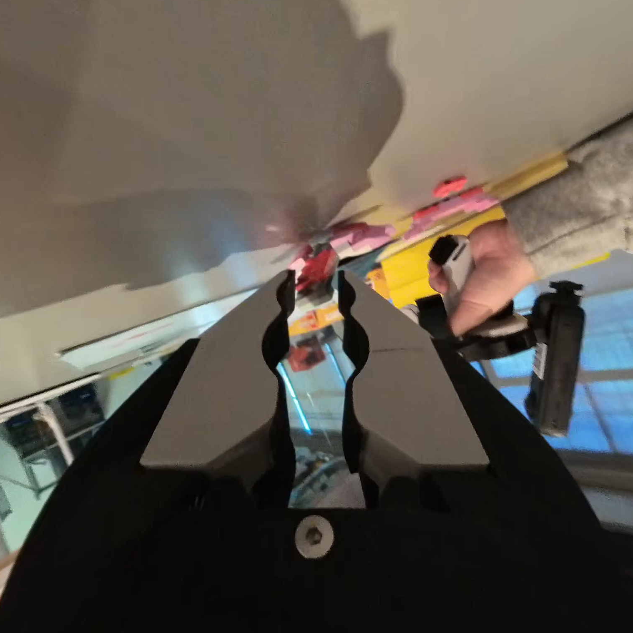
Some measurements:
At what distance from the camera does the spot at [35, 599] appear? 4.9 cm or so.
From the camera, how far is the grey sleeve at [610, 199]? Maybe 21.7 cm.
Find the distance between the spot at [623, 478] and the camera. Roughly 264.3 cm.
